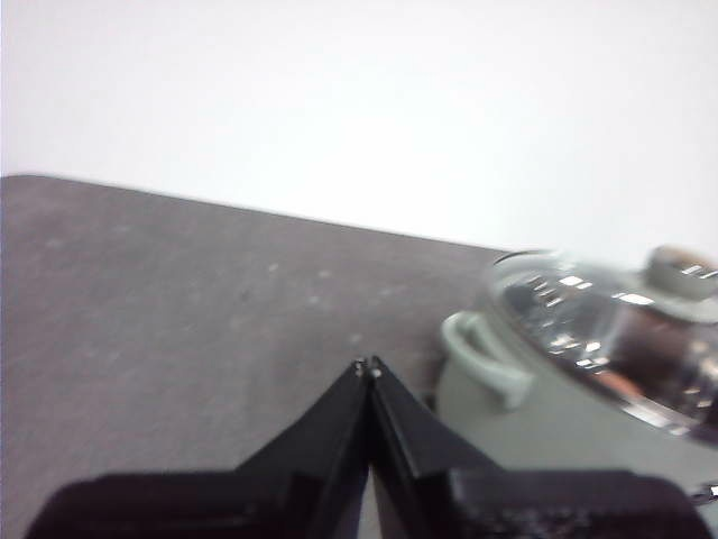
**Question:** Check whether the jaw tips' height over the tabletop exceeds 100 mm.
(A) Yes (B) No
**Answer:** (A)

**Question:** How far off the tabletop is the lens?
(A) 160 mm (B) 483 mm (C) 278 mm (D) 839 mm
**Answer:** (C)

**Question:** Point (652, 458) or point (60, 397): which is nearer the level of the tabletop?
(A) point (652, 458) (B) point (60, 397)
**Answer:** (B)

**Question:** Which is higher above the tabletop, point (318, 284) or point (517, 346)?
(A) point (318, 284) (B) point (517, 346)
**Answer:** (B)

